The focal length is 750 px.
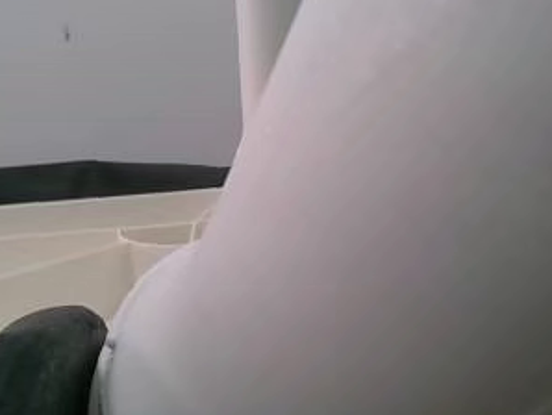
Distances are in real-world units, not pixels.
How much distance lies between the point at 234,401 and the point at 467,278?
0.020 m

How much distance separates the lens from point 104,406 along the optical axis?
71 millimetres

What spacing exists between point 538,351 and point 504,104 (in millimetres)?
19

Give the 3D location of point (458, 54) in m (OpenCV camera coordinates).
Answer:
(0.012, -0.010, 0.049)

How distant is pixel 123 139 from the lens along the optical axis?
59.8cm

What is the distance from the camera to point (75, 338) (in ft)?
0.249

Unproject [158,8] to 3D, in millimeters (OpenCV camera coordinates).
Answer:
(-90, -150, 565)

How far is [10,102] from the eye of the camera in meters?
0.599

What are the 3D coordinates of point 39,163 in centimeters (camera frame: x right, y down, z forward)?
(-19.8, -3.6, 61.2)

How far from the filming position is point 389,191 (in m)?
0.054

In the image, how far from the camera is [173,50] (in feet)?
1.882

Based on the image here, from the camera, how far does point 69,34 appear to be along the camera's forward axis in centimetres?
57.8

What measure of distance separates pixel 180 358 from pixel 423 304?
0.068ft

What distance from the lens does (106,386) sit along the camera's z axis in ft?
0.238

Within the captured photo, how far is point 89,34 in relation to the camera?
577 mm
